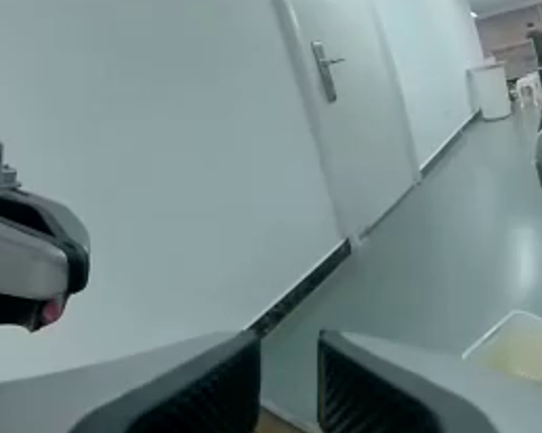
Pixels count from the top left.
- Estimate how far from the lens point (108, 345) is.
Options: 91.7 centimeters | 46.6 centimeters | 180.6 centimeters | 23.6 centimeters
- 91.7 centimeters
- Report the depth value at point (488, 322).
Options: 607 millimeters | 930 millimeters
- 930 millimeters
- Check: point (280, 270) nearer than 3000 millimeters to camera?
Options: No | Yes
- Yes
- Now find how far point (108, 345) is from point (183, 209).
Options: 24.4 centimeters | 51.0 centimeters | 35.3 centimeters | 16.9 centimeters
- 51.0 centimeters
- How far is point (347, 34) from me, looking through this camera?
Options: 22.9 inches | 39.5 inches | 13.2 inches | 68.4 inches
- 68.4 inches
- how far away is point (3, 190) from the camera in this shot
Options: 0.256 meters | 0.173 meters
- 0.173 meters
